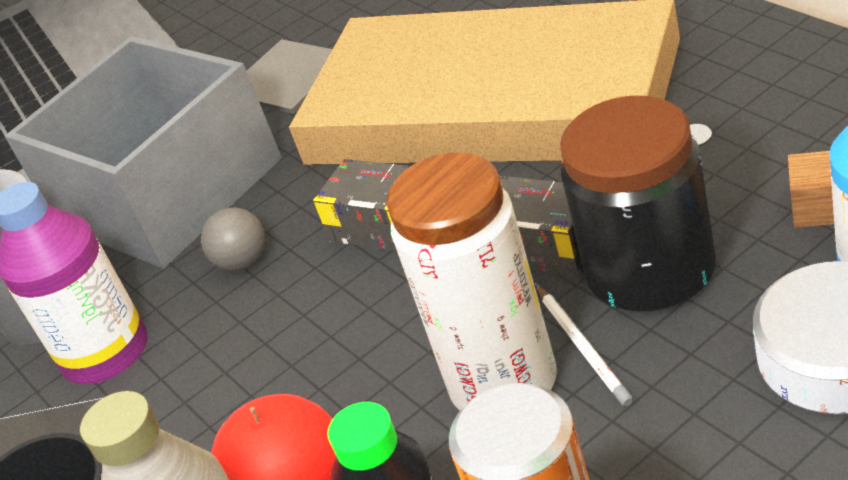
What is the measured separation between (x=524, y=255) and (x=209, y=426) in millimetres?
232

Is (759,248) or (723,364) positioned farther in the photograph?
(759,248)

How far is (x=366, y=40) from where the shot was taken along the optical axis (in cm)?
100.6

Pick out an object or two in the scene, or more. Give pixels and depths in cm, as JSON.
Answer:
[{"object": "jar", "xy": [638, 203], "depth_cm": 70.9}, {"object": "tile", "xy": [287, 74], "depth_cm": 105.9}]

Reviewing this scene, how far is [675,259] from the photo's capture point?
739 mm

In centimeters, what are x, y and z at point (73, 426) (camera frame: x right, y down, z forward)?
(-21.4, 11.4, 80.8)

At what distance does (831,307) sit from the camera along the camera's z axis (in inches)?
27.13

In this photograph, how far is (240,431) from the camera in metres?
0.69

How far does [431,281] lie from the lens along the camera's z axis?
2.183 feet

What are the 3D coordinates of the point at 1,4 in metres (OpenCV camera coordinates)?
(-0.417, -0.232, 1.304)

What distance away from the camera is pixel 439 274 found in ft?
2.16

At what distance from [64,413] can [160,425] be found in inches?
2.58

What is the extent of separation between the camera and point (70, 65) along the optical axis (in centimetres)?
114.8

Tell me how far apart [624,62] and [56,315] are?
40.8cm

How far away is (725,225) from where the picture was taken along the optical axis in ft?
2.65

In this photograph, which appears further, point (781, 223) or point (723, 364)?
point (781, 223)

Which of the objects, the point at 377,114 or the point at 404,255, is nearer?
the point at 404,255

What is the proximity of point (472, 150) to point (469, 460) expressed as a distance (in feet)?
1.30
